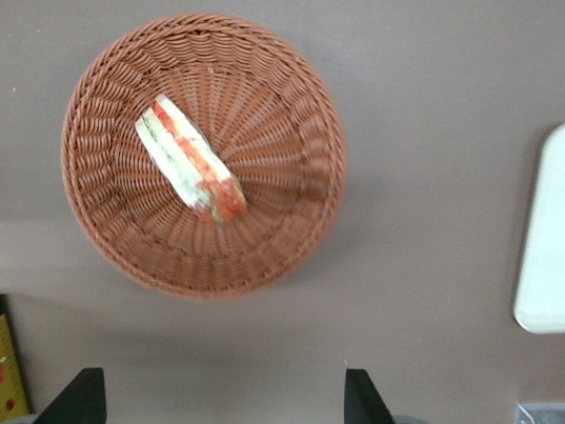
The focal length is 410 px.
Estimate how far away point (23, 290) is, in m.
0.525
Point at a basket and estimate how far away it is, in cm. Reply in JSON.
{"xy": [277, 234], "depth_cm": 47.9}
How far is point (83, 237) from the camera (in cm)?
50.1
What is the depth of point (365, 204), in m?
0.487
